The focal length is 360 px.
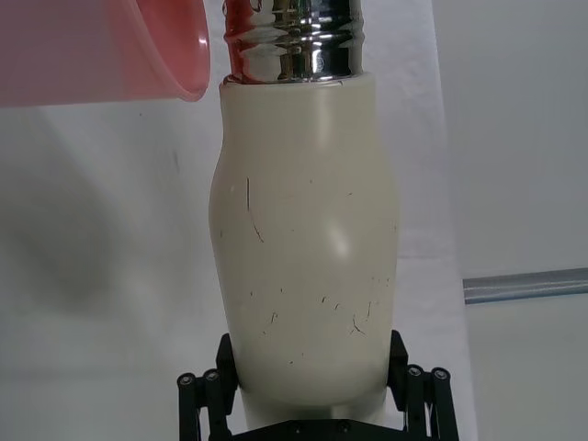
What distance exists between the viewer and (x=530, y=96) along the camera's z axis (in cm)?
64.5

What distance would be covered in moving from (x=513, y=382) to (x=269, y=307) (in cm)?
78.2

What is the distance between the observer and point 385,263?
0.121m

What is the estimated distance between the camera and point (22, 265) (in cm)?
14.3

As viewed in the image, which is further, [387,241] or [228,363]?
[228,363]

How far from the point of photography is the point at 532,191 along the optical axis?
66.9 cm

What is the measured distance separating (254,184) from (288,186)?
1.0 cm

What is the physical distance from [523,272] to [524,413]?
0.932 feet

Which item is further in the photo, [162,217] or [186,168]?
[186,168]

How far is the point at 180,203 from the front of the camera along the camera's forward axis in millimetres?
309

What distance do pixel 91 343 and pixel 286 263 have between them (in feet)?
0.418

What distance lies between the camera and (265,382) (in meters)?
0.137

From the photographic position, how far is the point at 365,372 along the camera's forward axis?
0.137 m

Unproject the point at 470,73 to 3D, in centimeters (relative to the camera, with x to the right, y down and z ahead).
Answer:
(31.4, -27.5, 64.7)

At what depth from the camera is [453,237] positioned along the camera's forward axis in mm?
508

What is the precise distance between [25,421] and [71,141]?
12.5 cm

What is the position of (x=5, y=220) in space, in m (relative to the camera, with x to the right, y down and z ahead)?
(-0.112, -0.002, 0.138)

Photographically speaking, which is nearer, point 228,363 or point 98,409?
point 228,363

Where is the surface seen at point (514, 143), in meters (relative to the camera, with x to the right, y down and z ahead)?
(0.400, -0.152, 0.659)

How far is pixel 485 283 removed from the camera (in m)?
0.697

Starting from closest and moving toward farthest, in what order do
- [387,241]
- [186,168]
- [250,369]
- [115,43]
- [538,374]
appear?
[115,43] < [387,241] < [250,369] < [186,168] < [538,374]

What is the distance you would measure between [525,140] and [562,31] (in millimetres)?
190

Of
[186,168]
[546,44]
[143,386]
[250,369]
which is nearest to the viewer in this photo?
[250,369]
